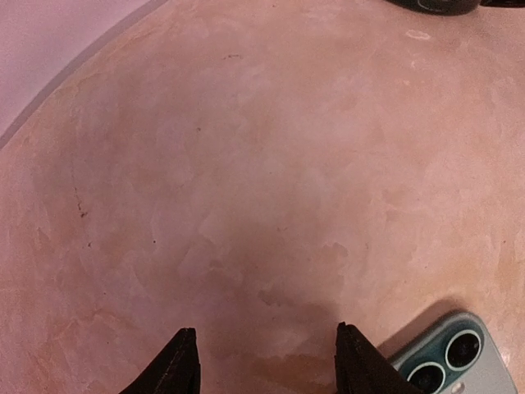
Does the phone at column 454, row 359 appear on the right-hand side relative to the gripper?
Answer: yes
